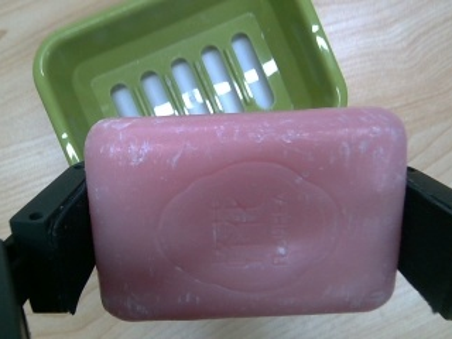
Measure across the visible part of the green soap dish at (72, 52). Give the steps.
True size ≈ 12.9 cm
Edge pixels: (40, 95), (324, 33)
Size in pixels = √((324 − 40)² + (95 − 33)²) = 291 px
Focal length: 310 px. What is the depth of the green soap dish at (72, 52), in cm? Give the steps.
Distance = focal length × true size / size in pixels = 310 × 12.9 / 291 = 13.7 cm
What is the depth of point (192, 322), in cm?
17.4
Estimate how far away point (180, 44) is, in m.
0.160
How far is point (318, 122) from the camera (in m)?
0.071
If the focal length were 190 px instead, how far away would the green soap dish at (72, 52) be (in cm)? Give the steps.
Distance = focal length × true size / size in pixels = 190 × 12.9 / 291 = 8.4 cm
